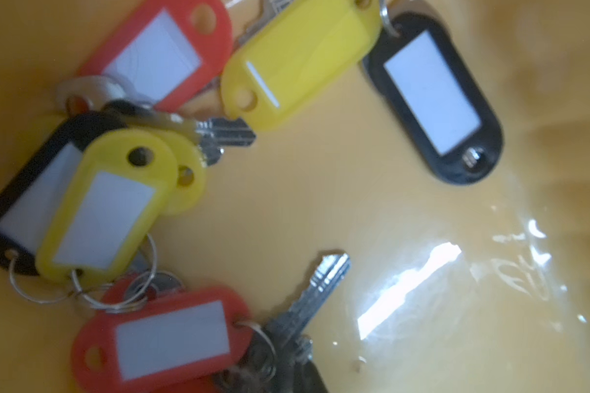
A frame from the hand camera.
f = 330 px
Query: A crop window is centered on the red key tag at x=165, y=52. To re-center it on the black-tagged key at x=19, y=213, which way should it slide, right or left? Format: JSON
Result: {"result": "left"}
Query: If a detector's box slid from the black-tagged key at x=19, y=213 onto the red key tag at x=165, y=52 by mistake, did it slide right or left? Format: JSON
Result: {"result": "right"}
